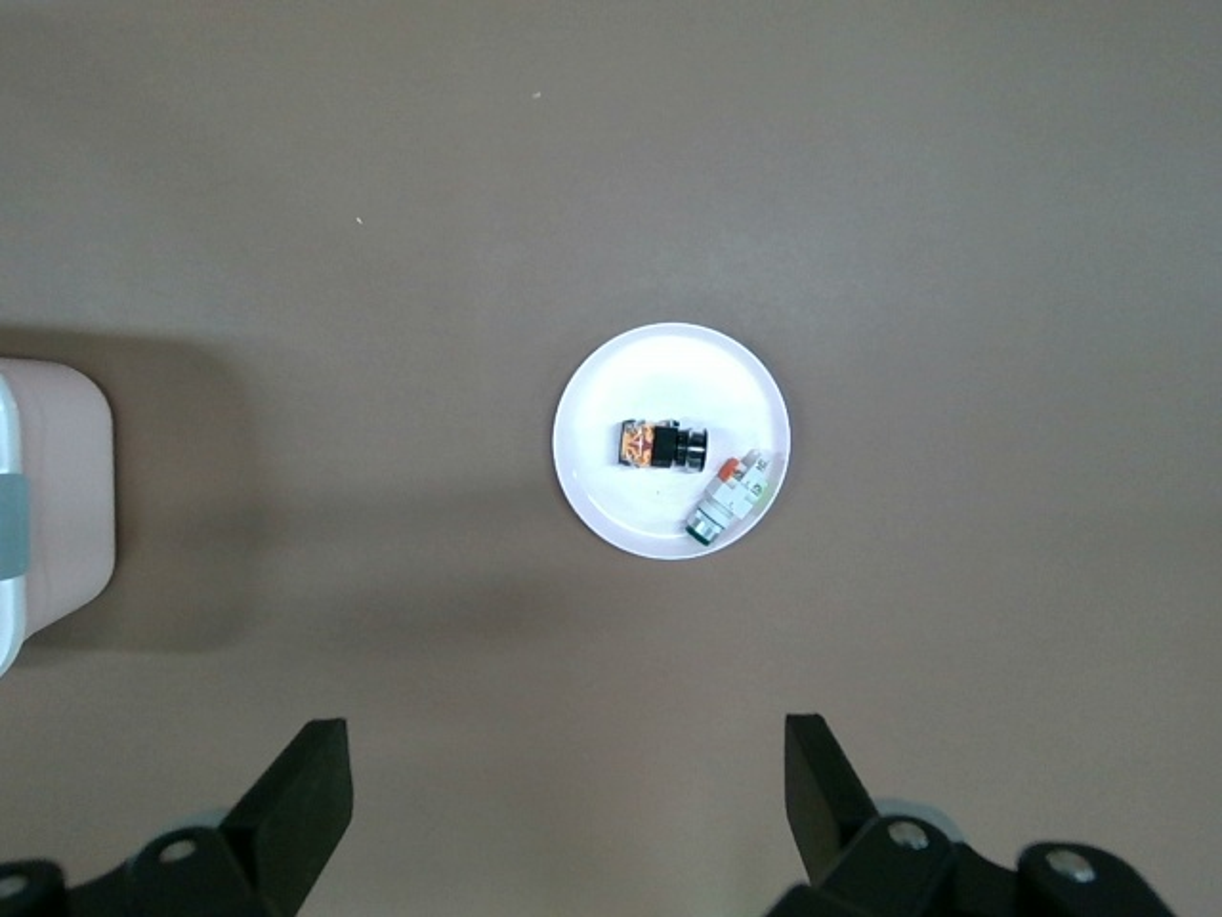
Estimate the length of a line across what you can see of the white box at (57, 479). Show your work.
Real span ≈ 18.7 cm
Endpoints: (57, 363), (57, 619)
Span in pixels = 619 - 363 = 256 px
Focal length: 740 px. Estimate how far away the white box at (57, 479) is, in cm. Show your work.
Distance from the camera = focal length × real span / span in pixels = 740 × 18.7 / 256 = 54.1 cm
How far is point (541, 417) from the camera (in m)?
0.589
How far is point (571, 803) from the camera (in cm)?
62.5
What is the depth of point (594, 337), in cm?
58.2
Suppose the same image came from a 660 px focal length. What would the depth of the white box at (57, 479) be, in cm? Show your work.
Distance from the camera = focal length × real span / span in pixels = 660 × 18.7 / 256 = 48.2 cm
